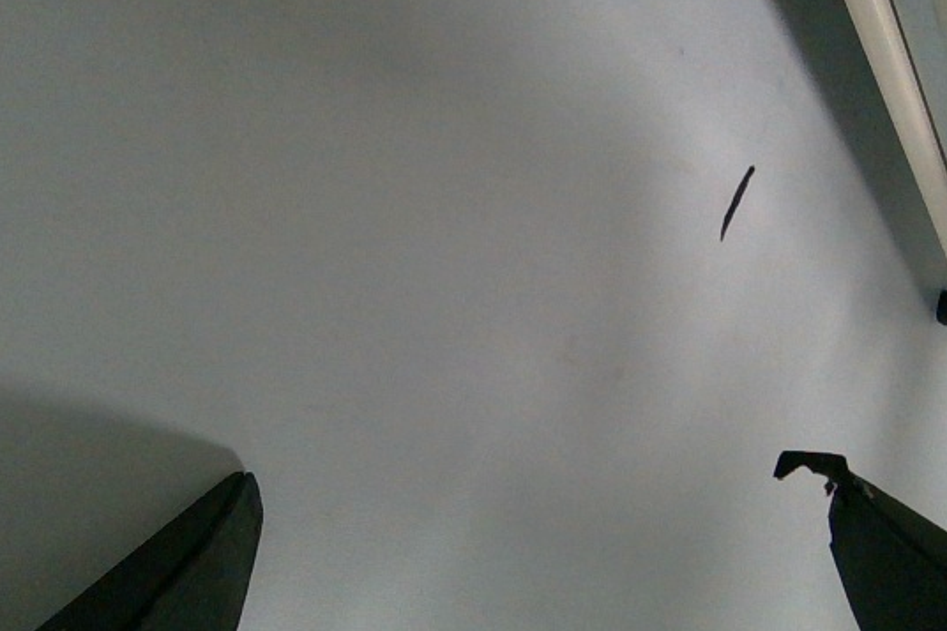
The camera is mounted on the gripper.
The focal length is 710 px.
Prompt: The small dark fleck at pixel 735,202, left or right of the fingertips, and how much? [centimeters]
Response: 6.1 cm right

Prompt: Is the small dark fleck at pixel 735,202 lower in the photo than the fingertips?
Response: no

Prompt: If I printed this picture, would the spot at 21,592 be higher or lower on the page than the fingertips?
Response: lower

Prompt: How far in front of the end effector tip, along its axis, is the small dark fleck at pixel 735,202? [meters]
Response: 0.095 m

